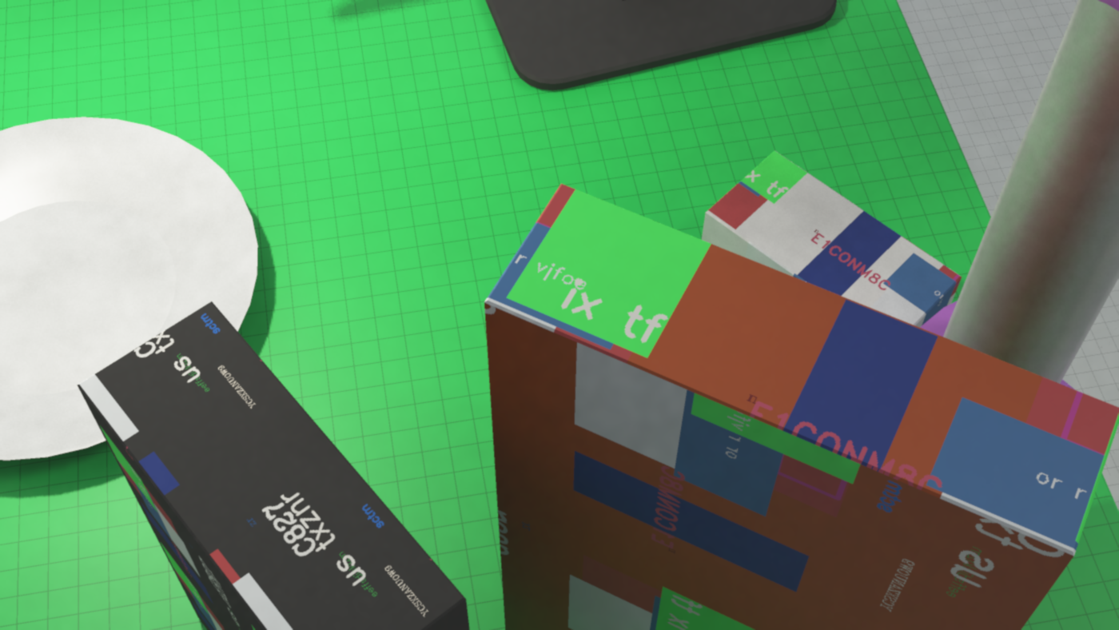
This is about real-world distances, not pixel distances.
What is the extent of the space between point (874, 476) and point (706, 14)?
558mm

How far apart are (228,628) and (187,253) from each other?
29.9 centimetres

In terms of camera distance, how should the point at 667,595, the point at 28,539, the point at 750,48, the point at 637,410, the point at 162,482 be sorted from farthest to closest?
the point at 750,48 > the point at 28,539 > the point at 667,595 > the point at 162,482 > the point at 637,410

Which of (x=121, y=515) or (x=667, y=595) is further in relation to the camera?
(x=121, y=515)

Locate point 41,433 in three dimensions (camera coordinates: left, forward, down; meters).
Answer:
(0.271, 0.768, 0.062)

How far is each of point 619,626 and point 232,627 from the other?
0.541 feet

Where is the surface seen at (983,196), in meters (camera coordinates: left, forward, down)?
(-0.579, 2.003, -0.162)

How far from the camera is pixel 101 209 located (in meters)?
0.864

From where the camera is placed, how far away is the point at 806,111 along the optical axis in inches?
36.05

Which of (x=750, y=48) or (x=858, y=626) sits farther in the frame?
(x=750, y=48)

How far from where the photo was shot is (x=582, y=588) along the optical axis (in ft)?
2.045

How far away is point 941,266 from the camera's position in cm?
77.0

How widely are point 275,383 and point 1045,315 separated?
294 mm

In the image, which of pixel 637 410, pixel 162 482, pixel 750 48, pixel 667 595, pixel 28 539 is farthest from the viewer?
pixel 750 48

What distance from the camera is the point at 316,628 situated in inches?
19.23

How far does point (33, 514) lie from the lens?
759 mm

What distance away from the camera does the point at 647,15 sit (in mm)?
947

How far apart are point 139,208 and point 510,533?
370 mm

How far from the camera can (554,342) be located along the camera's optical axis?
474mm

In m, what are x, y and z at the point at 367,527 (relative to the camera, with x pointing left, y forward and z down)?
(0.067, 0.509, 0.074)

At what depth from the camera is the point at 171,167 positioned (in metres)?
0.866

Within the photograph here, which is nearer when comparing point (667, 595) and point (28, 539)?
point (667, 595)

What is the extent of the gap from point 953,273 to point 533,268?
1.171 feet
